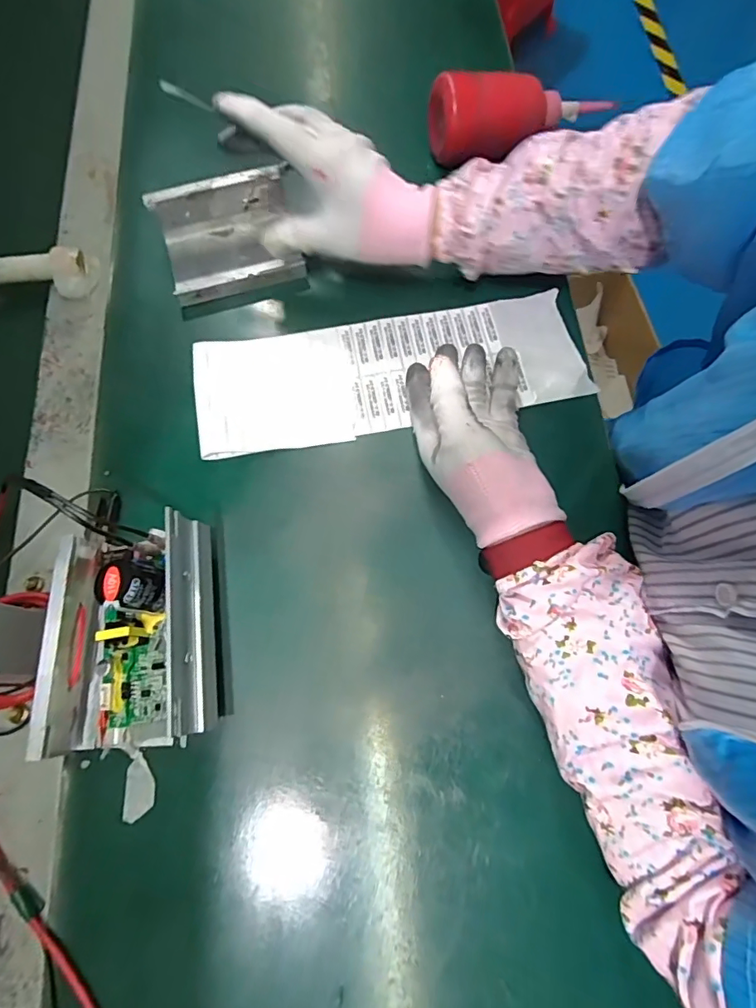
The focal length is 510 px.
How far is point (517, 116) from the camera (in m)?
0.437
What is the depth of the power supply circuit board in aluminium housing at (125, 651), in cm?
31.9
